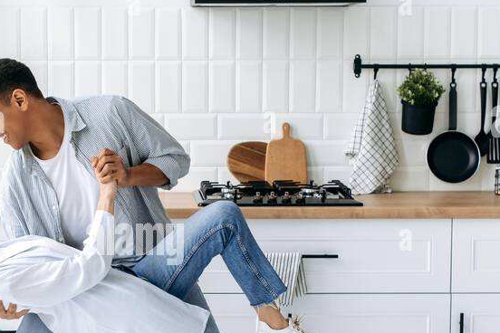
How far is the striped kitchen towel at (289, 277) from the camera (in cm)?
389.8
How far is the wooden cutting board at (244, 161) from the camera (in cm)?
450.8
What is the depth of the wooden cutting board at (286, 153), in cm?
449.6
